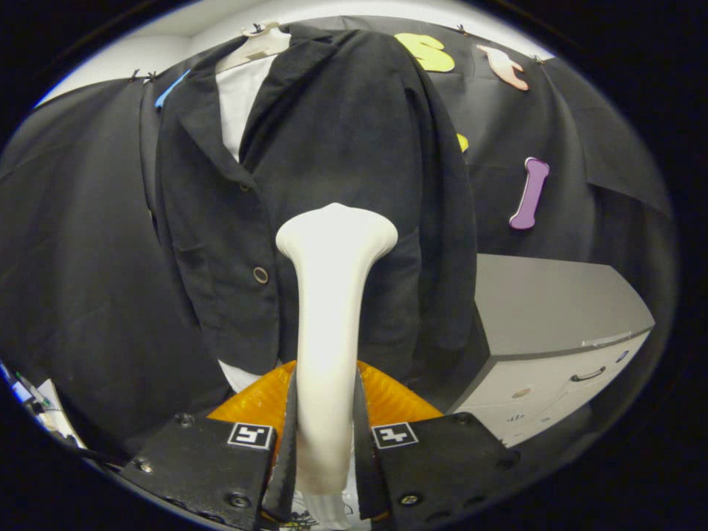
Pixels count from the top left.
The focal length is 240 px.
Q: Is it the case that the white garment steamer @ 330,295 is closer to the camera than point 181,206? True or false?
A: true
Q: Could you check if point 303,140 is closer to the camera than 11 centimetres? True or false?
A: false
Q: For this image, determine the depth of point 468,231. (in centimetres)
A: 25.0
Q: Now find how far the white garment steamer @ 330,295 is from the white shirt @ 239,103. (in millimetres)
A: 298
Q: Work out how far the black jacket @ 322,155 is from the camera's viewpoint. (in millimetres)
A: 221
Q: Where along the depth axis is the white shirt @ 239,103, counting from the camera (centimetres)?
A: 20.5
